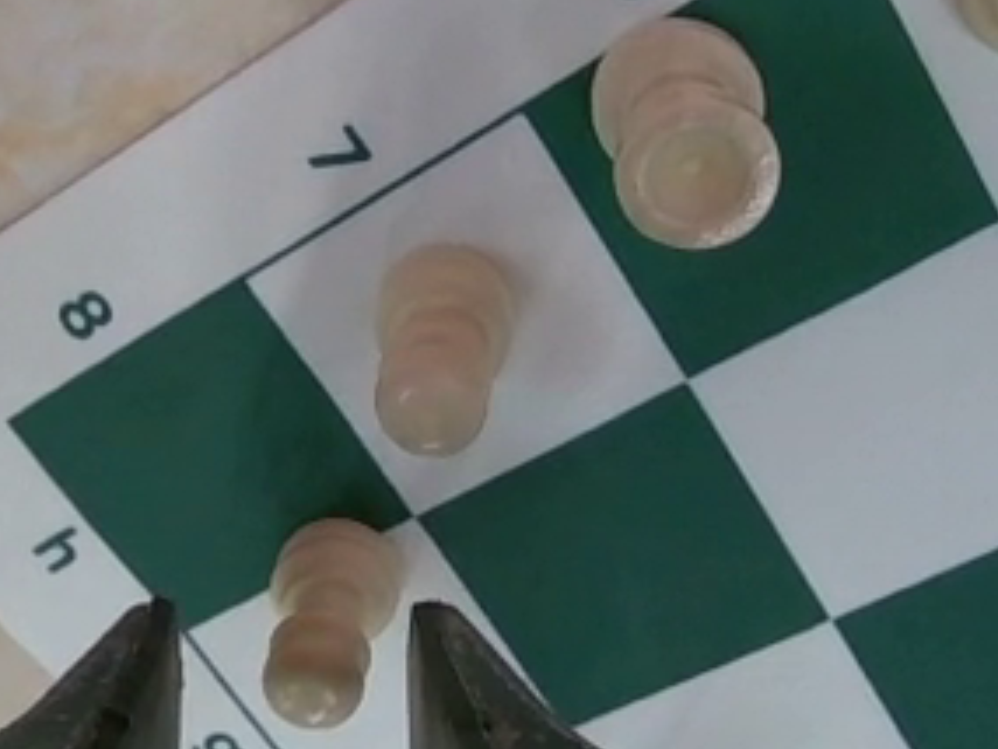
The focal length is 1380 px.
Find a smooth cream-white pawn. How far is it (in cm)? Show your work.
Pixel: (681, 103)
Endpoints: (608, 153), (761, 115)
Size in the image = √((761 - 608)² + (153 - 115)²) = 158 px
True size ≈ 1.3 cm
Distance from the camera = focal length · true size / size in the image = 1380 · 1.3 / 158 = 11.4 cm
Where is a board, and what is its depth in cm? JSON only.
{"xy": [943, 516], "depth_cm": 16.0}
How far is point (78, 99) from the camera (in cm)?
15.6
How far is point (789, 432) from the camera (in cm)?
15.9
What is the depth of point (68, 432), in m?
0.174
